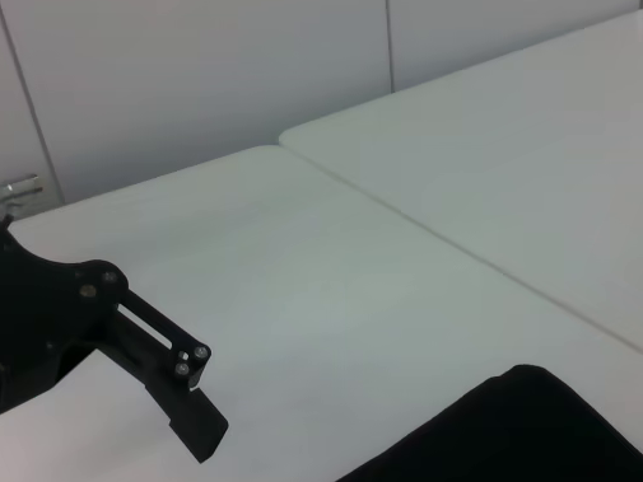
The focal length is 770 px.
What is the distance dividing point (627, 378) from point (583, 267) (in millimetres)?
115

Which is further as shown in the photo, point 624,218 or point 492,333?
point 624,218

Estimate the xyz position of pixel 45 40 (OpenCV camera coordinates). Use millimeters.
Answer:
(-252, -184, 716)

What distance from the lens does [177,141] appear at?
815mm

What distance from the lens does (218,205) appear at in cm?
68.3

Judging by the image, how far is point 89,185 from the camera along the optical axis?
2.603 feet

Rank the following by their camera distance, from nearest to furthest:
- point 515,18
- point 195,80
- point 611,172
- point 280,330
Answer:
point 280,330
point 611,172
point 195,80
point 515,18

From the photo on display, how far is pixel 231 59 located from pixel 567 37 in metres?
0.429

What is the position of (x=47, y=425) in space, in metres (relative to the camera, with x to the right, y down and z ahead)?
(-0.159, 0.107, 0.451)

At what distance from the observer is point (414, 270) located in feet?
1.793

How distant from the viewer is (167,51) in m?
0.768

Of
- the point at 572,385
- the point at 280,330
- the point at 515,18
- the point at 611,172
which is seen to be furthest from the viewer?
the point at 515,18

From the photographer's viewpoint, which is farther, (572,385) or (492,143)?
(492,143)

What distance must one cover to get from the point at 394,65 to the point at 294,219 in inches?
12.73

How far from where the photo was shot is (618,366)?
433 mm

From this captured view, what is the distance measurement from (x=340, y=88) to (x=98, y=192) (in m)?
0.288

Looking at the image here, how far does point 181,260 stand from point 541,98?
1.385ft

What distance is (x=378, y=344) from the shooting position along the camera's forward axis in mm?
478

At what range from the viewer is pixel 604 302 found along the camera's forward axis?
19.20 inches

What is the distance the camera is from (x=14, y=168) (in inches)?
29.75

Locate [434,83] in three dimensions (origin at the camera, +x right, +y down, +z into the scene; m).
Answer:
(0.129, -0.180, 0.885)

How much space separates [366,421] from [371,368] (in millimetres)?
45
